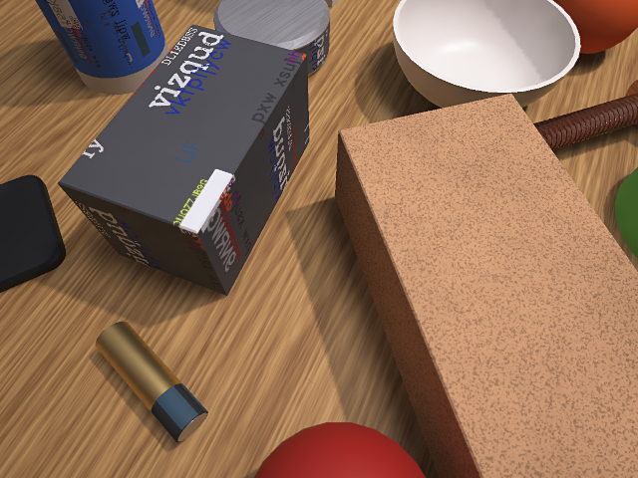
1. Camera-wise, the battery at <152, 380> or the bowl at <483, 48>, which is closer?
The battery
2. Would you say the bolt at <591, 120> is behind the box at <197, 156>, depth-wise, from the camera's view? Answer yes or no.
Yes
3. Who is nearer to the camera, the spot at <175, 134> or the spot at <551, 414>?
The spot at <551, 414>
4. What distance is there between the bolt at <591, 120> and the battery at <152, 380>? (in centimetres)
Around 29.4 centimetres
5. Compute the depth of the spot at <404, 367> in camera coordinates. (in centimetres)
Around 21.3 centimetres
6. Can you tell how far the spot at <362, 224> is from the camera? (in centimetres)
Around 22.6 centimetres
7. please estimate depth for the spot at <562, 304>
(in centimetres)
Around 17.9 centimetres
